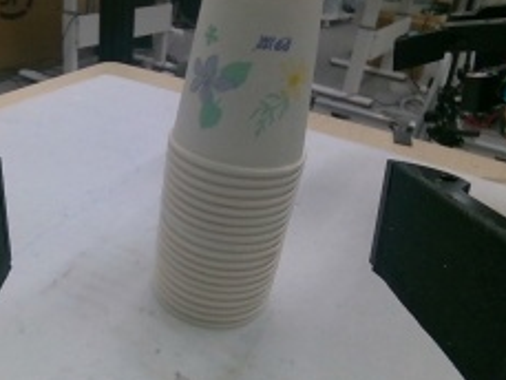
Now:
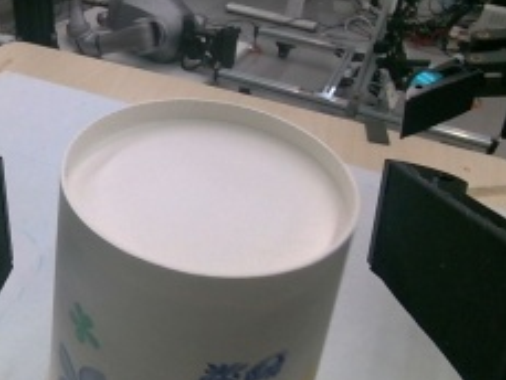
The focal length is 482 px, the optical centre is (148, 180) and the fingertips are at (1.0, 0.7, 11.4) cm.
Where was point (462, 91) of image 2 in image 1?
[438, 44]
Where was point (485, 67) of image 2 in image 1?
[452, 29]
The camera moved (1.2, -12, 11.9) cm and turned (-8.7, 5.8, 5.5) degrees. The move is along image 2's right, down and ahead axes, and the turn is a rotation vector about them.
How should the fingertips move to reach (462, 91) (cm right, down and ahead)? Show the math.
In image 1: (438, 44)
Lens distortion: small
With the camera's turn undone = (438, 44) rotated by (8.7, -5.8, -5.5) degrees = (372, -55)
Shift in y = -55 - 91 = -146 px
Pixels from centre = -55 - 180 = -235 px
Depth = (focal length · move down - pixels from centre · move ahead) / shift = (482 · (-12) - (-235) · 11.9) / (-146) = (-5784 - (-2796.5)) / (-146) = -2987.5 / (-146) = 20.5 cm
Right of the camera ≈ 13.6 cm
Down from the camera ≈ -3.8 cm
From the fingertips = (right, down, depth) - fingertips = (13.6, -3.8, 20.5) - (1.0, 0.7, 11.4) = (12.6, -4.5, 9.1) cm
Between the fingers? no
